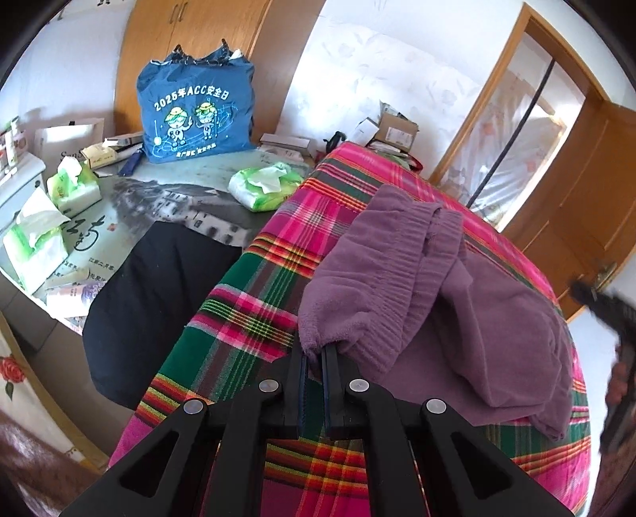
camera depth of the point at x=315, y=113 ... 115.4 centimeters
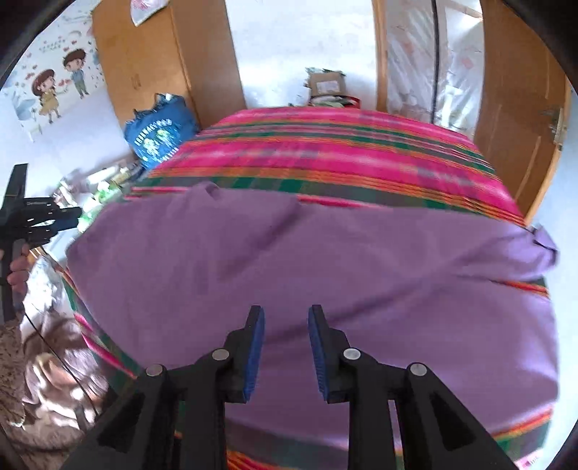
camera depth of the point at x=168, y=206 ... 25.3 centimeters
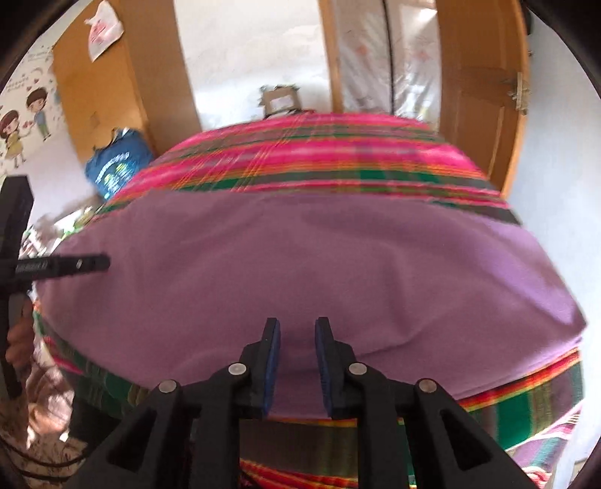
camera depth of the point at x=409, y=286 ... 13.5 centimeters
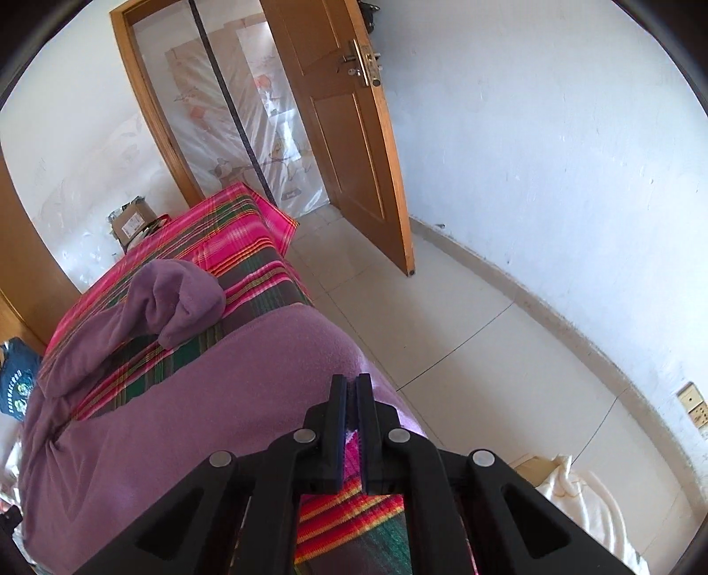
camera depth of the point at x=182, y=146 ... 114.3 centimeters
